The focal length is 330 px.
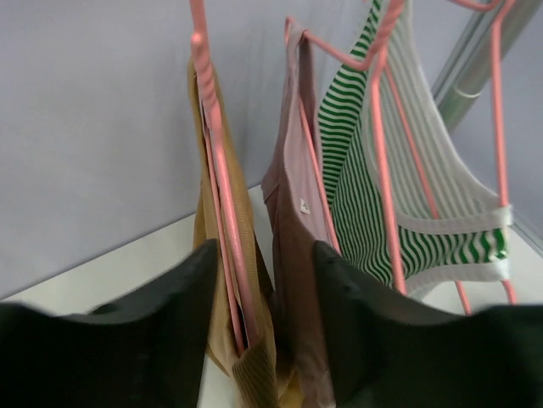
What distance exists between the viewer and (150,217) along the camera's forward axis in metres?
0.536

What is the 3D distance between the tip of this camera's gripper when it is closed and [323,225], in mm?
99

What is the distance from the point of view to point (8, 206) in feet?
1.228

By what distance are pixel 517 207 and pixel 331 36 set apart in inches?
20.81

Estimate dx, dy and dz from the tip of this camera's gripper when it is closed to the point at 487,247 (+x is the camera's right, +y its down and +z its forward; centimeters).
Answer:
(13.5, 0.6, 5.4)

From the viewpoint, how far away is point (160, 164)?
0.453m

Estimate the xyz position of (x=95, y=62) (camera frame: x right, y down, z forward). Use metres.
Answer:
(-0.165, -0.134, 0.304)

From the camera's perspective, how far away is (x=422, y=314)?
68mm

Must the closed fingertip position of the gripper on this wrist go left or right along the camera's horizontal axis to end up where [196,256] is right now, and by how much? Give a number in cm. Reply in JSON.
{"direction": "left", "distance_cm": 2.6}

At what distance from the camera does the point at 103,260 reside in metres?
0.539

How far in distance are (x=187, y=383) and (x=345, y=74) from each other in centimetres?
37.9

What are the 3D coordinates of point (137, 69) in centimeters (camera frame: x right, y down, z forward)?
(-13.6, -13.8, 33.0)

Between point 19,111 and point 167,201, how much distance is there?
0.247 m

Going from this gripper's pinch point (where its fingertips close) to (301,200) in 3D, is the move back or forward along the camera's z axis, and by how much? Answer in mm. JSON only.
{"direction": "forward", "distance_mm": 93}

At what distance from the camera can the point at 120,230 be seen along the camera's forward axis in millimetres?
523

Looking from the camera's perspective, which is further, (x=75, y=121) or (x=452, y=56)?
(x=452, y=56)

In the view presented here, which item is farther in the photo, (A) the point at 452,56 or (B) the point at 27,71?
(A) the point at 452,56

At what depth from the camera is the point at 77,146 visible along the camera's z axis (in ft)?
1.191

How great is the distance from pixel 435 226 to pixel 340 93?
0.218m

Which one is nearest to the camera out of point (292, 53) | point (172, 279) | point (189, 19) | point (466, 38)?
point (172, 279)

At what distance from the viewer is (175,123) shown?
1.351 ft

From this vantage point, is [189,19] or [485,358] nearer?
[485,358]

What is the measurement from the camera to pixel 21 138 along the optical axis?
32.2 cm

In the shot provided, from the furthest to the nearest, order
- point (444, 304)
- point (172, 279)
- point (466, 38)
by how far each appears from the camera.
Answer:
point (466, 38) > point (444, 304) > point (172, 279)

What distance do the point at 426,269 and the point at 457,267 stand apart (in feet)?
0.119

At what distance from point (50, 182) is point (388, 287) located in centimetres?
41.2

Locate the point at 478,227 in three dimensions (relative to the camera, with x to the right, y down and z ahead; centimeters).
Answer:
(13.2, 1.3, 21.0)
